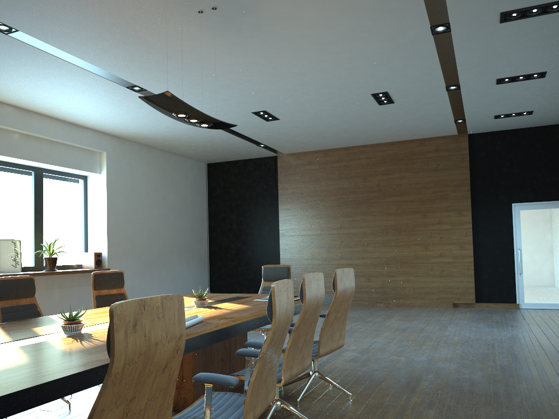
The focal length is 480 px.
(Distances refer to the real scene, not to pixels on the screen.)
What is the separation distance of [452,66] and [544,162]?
455cm

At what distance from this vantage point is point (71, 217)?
934 cm

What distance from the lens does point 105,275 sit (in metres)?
5.34

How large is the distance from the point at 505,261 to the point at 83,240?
8.60 m

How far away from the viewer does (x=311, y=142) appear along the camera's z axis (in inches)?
423

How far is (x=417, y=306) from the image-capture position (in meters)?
10.6

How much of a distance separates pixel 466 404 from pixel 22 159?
24.5 feet

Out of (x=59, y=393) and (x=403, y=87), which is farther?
(x=403, y=87)

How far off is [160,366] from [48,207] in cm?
803

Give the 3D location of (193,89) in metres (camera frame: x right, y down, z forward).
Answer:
(-1.27, -2.10, 7.12)

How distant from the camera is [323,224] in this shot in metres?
11.5

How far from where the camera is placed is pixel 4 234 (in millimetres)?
8011

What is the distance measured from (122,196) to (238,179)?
3.47 metres

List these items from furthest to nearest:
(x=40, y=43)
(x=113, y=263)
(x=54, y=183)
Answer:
1. (x=113, y=263)
2. (x=54, y=183)
3. (x=40, y=43)

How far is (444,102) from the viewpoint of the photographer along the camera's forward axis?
26.5 ft

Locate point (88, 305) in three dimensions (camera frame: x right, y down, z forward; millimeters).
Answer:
(-3602, 1397, 9130)

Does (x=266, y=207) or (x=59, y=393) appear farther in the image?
(x=266, y=207)

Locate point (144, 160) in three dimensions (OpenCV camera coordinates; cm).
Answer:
(-296, -157, 1061)

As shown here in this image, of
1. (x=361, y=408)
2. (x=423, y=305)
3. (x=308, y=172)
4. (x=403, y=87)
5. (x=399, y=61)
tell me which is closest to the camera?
(x=361, y=408)

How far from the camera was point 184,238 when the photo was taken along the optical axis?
39.1 ft

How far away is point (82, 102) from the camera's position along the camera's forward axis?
7615 millimetres

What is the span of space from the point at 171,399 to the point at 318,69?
540 centimetres

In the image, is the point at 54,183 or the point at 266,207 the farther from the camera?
the point at 266,207
